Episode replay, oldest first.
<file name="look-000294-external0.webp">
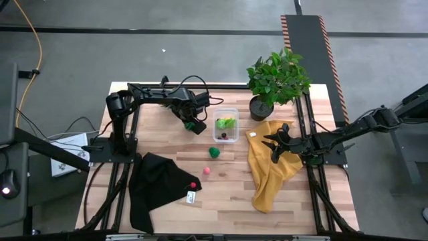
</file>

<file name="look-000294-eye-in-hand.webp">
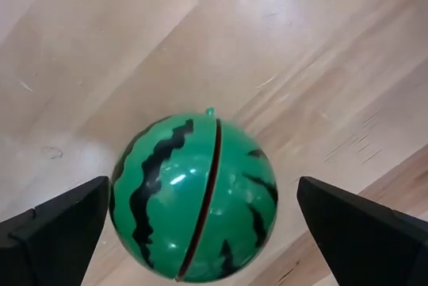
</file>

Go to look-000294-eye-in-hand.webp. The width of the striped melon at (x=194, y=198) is 6.4 cm.
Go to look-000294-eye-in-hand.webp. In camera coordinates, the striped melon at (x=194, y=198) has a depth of 8.4 cm.
